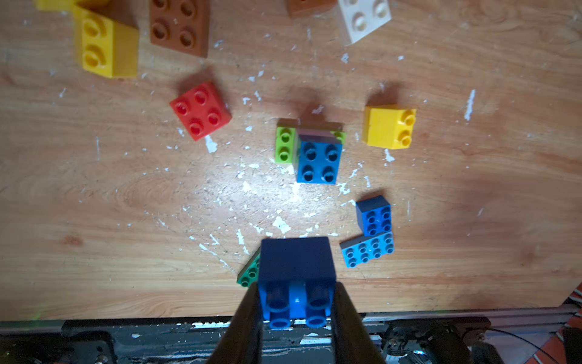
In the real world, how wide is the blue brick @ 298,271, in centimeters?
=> Roughly 3.1 centimeters.
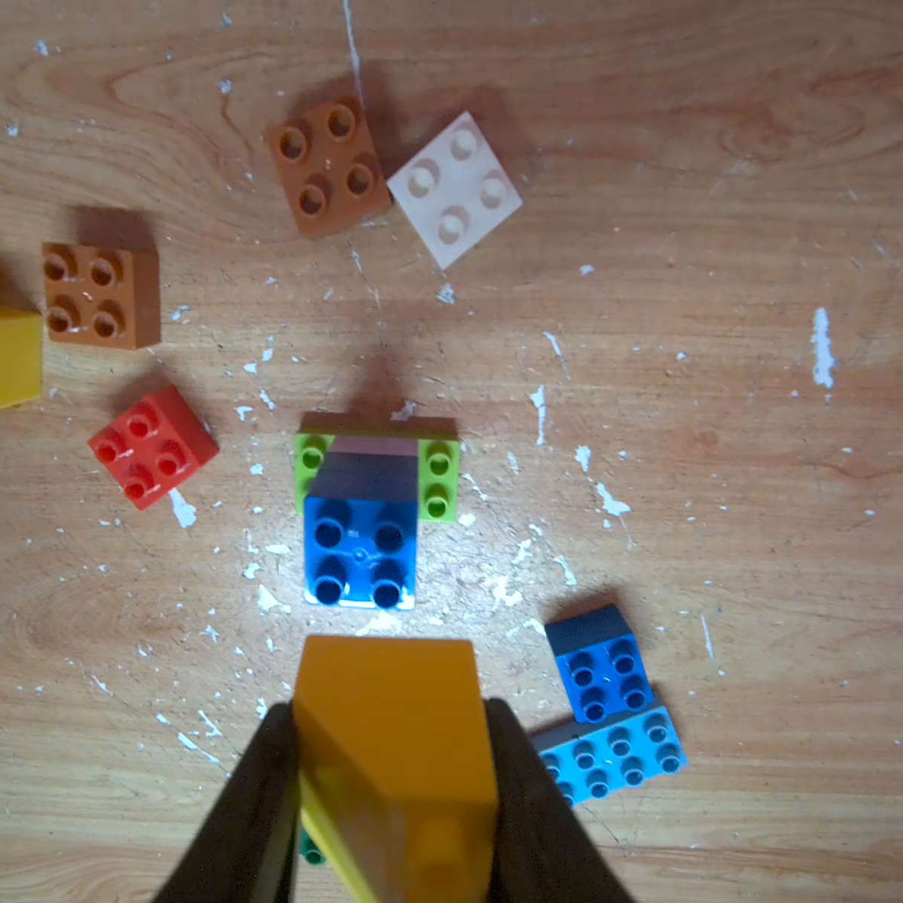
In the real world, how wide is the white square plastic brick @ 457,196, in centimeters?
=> Roughly 3.2 centimeters.
